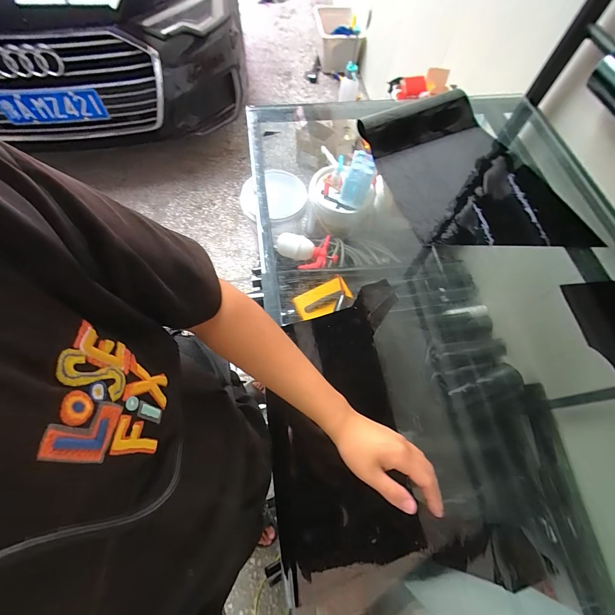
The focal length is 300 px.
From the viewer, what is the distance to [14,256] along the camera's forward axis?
0.159 m

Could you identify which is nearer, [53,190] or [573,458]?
[53,190]

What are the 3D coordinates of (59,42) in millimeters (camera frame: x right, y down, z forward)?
(-1005, -1075, 1209)

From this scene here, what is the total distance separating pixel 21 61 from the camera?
1.244 meters

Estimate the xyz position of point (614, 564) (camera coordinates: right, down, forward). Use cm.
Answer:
(87.6, 73.2, 85.0)

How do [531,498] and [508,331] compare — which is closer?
[531,498]

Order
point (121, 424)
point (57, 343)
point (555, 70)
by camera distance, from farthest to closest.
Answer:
point (555, 70)
point (121, 424)
point (57, 343)

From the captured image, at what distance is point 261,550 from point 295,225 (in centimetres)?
129.3

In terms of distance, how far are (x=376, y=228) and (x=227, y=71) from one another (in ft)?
3.978

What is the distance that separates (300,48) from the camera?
2225mm

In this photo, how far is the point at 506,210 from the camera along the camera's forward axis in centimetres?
111.9

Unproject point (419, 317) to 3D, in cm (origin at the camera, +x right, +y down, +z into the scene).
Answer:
(45.0, 3.9, 120.0)

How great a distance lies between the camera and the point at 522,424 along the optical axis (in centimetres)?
103.7

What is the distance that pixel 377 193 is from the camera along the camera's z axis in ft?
4.780

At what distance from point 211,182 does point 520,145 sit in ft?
5.066

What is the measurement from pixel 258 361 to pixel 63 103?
1.807 metres

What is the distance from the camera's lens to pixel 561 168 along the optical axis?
93.5cm

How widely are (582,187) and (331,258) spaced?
0.867 metres

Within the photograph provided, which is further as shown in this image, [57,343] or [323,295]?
[323,295]

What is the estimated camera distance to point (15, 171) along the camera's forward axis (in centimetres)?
17.0

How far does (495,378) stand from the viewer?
1.061 m

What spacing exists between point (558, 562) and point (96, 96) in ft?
8.323

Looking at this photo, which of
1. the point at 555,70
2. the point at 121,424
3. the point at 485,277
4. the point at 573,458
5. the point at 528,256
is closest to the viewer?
the point at 121,424
